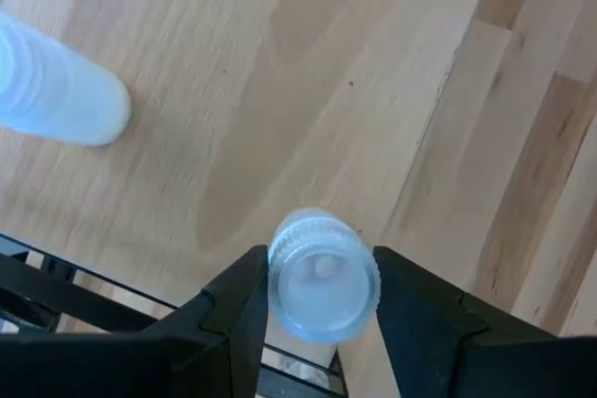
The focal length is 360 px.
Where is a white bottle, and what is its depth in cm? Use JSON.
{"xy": [18, 83], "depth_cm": 9.9}
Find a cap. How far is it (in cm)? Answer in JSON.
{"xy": [325, 276], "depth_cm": 9.3}
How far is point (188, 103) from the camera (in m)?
0.154
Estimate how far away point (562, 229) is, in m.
0.296
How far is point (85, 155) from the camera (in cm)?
15.8
